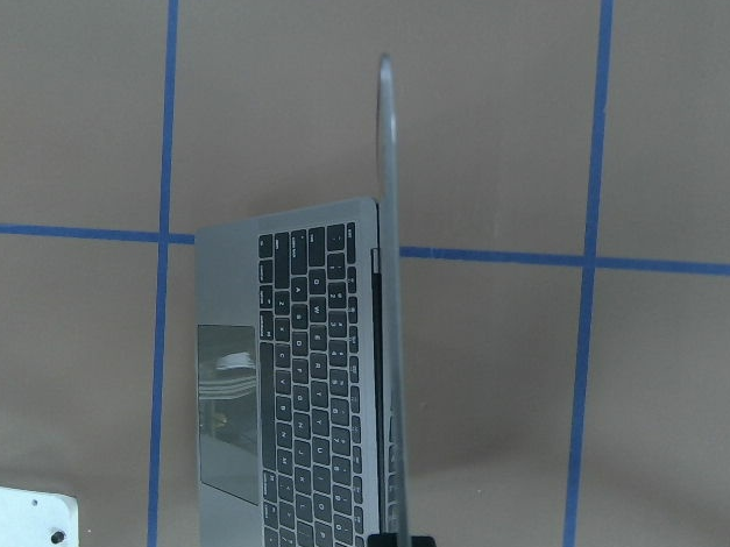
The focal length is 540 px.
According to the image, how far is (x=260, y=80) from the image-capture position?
0.52 meters

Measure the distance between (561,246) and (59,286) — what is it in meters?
0.49

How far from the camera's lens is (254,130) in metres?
0.52

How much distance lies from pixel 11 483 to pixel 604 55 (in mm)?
719

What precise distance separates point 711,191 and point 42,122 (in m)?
0.64

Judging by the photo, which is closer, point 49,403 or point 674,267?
point 674,267

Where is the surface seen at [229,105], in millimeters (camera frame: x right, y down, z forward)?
(-130, -162, 521)

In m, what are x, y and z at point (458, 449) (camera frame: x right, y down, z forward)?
(0.085, 0.161, 0.491)

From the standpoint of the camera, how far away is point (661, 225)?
468mm

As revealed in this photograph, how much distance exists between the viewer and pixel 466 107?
0.49 m

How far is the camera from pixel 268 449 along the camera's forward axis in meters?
0.44

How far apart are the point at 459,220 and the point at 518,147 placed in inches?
3.27

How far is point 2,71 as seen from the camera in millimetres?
554

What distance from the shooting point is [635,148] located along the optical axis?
18.51 inches

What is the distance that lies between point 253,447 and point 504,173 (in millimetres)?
323

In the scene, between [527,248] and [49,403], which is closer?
[527,248]

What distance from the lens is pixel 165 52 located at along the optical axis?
529 millimetres

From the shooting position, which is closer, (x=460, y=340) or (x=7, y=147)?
(x=460, y=340)

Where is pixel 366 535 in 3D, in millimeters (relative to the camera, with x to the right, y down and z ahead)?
(1, 173, 355)

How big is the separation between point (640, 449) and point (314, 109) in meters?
0.42

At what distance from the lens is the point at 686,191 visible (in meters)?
0.46
